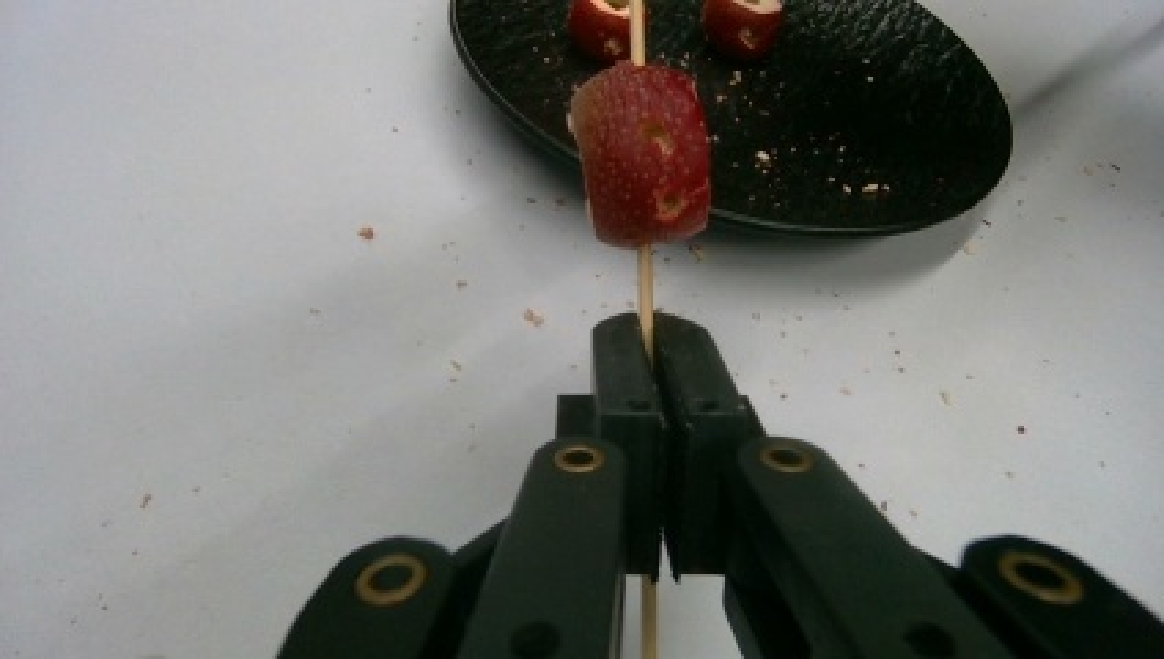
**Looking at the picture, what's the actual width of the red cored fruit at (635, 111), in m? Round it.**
roughly 0.02 meters

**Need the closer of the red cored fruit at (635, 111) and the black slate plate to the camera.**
the red cored fruit

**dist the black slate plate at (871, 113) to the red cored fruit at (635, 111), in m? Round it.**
roughly 0.19 meters

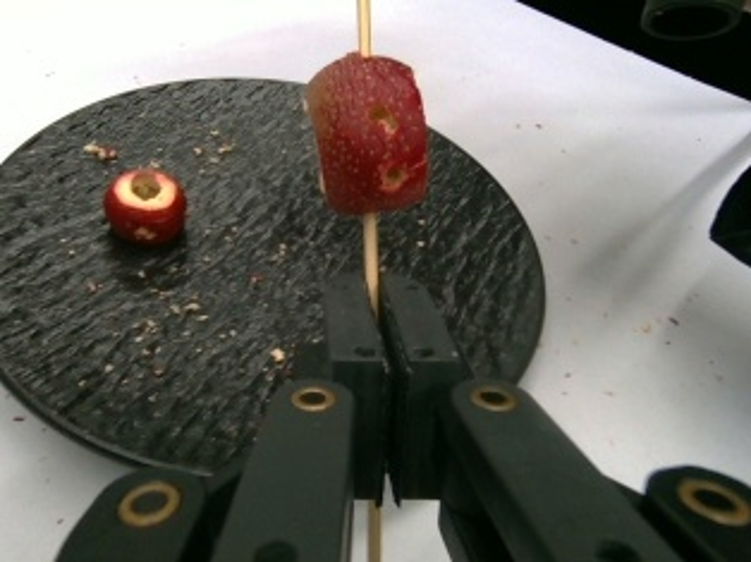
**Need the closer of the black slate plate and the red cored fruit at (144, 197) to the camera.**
the black slate plate

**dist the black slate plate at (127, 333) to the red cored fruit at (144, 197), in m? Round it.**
roughly 0.06 meters

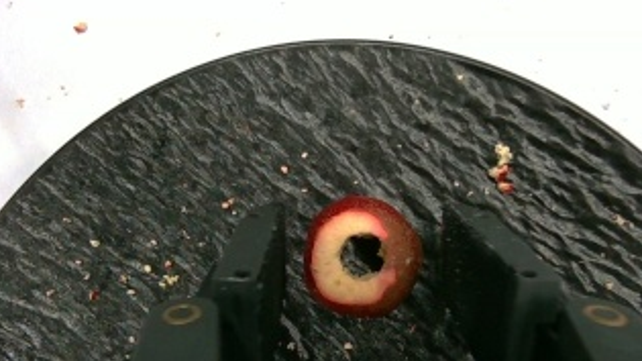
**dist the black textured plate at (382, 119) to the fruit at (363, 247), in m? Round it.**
roughly 0.04 meters

